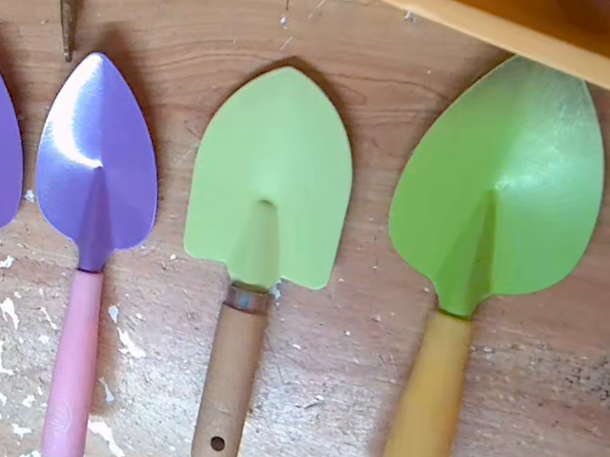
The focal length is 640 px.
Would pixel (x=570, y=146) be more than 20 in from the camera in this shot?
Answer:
Nope
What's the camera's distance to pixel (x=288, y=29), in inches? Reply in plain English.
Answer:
Relative to the camera, pixel (x=288, y=29) sits at a depth of 12.4 in.
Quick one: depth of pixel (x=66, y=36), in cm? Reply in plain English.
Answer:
From the viewpoint of this photo, pixel (x=66, y=36) is 30.8 cm away.
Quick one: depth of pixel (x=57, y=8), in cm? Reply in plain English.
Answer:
Along the camera's viewing axis, pixel (x=57, y=8) is 31.8 cm out.
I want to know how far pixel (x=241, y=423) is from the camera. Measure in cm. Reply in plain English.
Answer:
From the lens, pixel (x=241, y=423) is about 33.8 cm away.
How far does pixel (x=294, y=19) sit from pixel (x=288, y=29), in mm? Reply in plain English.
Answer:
A straight line from pixel (x=288, y=29) to pixel (x=294, y=19) would be 5 mm long.
